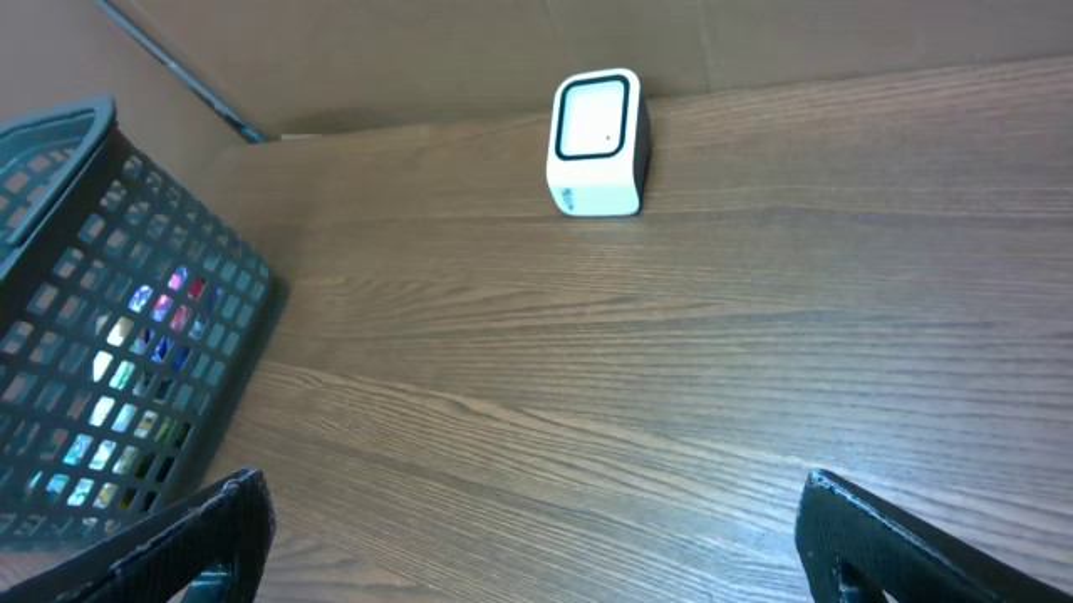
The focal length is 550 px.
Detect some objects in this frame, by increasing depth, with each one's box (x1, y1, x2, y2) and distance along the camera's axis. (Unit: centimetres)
1. white cube device: [547, 69, 651, 216], 51.8 cm
2. green plastic basket: [0, 97, 277, 549], 52.3 cm

